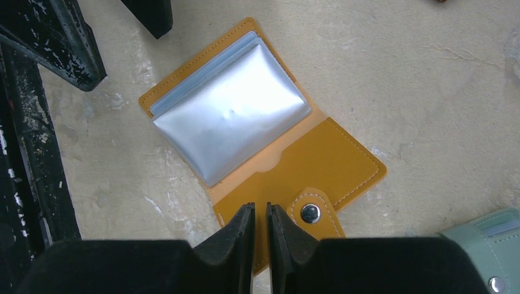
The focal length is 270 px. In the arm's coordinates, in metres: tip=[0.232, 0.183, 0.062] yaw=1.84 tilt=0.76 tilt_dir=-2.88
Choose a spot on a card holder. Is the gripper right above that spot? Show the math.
Card holder: at (308, 165)
Where the gripper would land: (260, 209)
Gap right in the picture: about 0.030 m
Gap up in the picture: about 0.026 m
Picture right, in the arm's axes = (cos(yaw), sin(yaw)) = (cos(1.84), sin(1.84)) = (-0.266, 0.964)
Picture up, in the arm's axes = (-sin(yaw), cos(yaw)) = (-0.964, -0.266)
Move = gap right * picture right + gap up * picture up = 0.030 * (-0.266, 0.964) + 0.026 * (-0.964, -0.266) = (-0.033, 0.022) m
Target = tip + move = (0.232, 0.183) + (-0.033, 0.022) = (0.199, 0.205) m
Length of the move = sqrt((-0.033)^2 + 0.022^2) = 0.040 m
Lined up (within 0.02 m)? 0.040 >= 0.02, so no
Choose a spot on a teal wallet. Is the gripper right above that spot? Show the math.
Teal wallet: at (486, 237)
Where the gripper would land: (260, 209)
Gap right in the picture: about 0.155 m
Gap up in the picture: about -0.025 m
Picture right, in the arm's axes = (cos(yaw), sin(yaw)) = (cos(1.84), sin(1.84)) = (-0.266, 0.964)
Picture up, in the arm's axes = (-sin(yaw), cos(yaw)) = (-0.964, -0.266)
Move = gap right * picture right + gap up * picture up = 0.155 * (-0.266, 0.964) + (-0.025) * (-0.964, -0.266) = (-0.017, 0.156) m
Target = tip + move = (0.232, 0.183) + (-0.017, 0.156) = (0.215, 0.339) m
Length of the move = sqrt((-0.017)^2 + 0.156^2) = 0.157 m
Lined up (within 0.02 m)? 0.157 >= 0.02, so no
